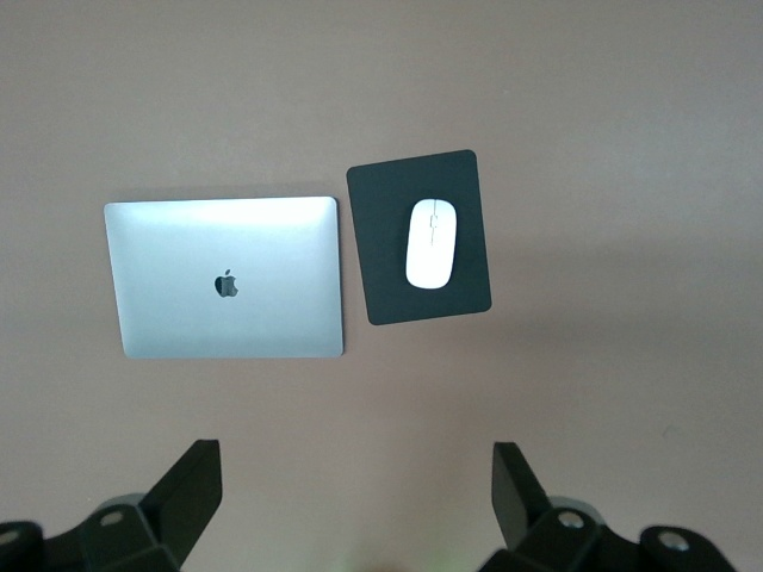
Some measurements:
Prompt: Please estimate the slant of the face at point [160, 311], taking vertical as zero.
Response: 88°

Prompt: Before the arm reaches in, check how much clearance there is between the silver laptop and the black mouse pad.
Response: 1.7cm

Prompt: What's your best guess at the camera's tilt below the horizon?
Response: 79°

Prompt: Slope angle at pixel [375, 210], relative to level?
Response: 0°

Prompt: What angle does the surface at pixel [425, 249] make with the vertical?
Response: 88°

